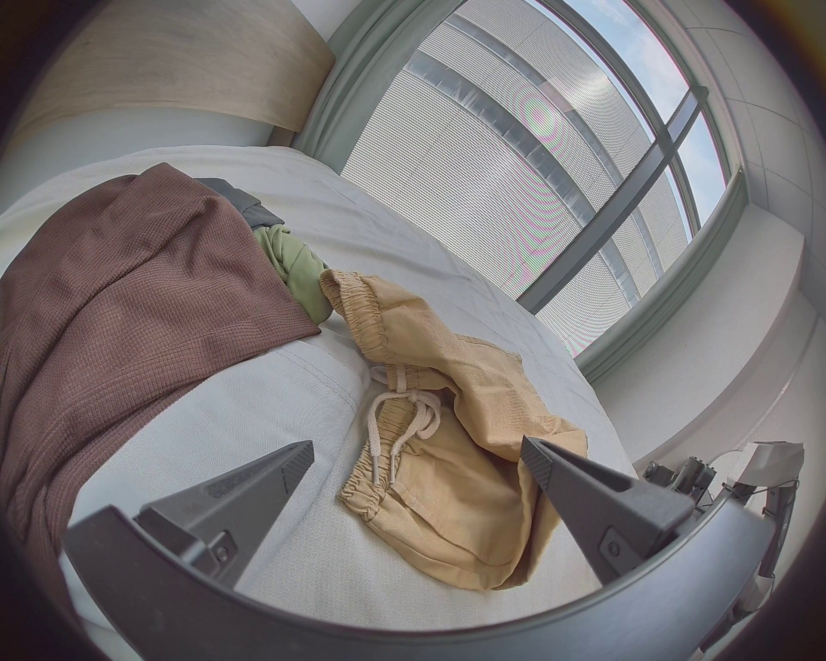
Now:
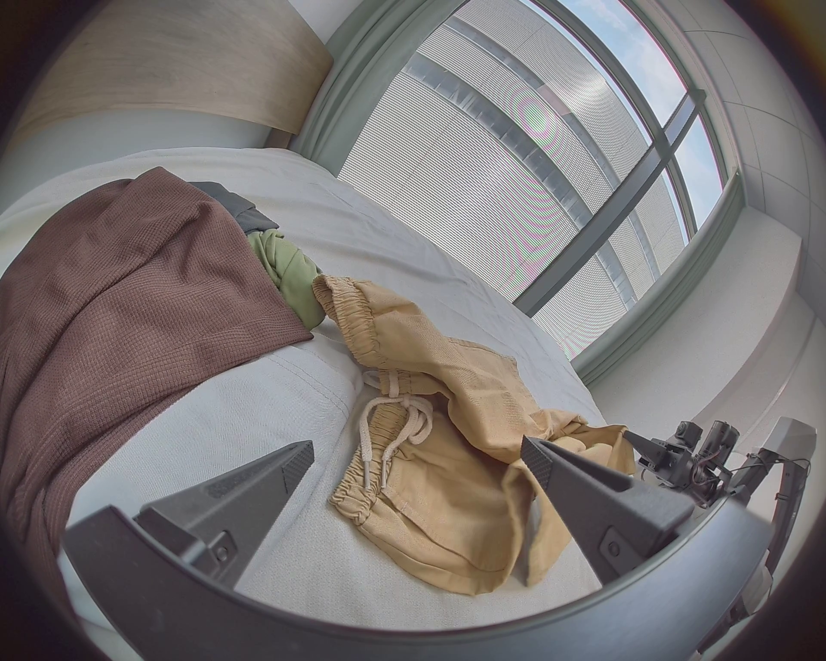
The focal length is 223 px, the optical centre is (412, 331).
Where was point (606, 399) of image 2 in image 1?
[610, 397]
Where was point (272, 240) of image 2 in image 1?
[279, 235]
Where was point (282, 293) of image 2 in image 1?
[289, 288]
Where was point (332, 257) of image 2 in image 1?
[337, 253]
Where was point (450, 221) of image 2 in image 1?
[453, 218]
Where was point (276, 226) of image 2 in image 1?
[282, 222]
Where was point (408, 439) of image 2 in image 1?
[416, 434]
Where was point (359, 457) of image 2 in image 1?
[368, 452]
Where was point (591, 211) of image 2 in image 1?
[594, 208]
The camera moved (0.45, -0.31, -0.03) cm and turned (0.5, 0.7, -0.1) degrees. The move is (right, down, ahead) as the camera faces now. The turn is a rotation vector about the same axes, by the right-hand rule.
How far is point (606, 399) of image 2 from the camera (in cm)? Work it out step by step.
Same point in image 1: (610, 397)
Lens distortion: too large to triangulate
Depth by eye ≈ 146.0 cm
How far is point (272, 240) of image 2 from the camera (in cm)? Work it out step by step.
Same point in image 1: (279, 235)
Lens distortion: too large to triangulate
Depth by eye ≈ 19.4 cm
